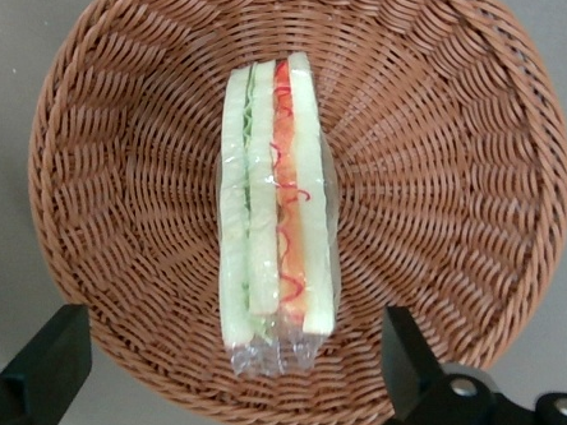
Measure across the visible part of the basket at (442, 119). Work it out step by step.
Real size ~ 28.8 cm
Edges: (66, 295), (533, 46)
Size in the image = sqrt((533 - 66)**2 + (295 - 46)**2) = 529 px
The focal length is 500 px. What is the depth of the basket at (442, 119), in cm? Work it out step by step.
Distance = focal length * real size / size in the image = 500 * 28.8 / 529 = 27.2 cm
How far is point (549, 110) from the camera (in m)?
0.245
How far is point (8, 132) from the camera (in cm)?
33.1
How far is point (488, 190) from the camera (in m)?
0.289
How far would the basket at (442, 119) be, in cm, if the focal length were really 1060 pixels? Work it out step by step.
Distance = focal length * real size / size in the image = 1060 * 28.8 / 529 = 57.7 cm
